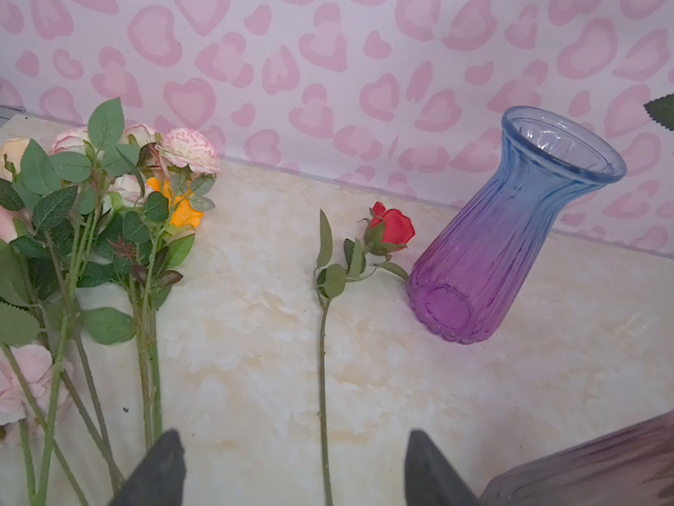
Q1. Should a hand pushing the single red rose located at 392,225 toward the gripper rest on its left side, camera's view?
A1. No.

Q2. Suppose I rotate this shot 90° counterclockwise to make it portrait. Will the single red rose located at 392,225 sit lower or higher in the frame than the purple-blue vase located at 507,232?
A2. Lower.

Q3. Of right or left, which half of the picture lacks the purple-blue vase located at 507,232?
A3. Left.

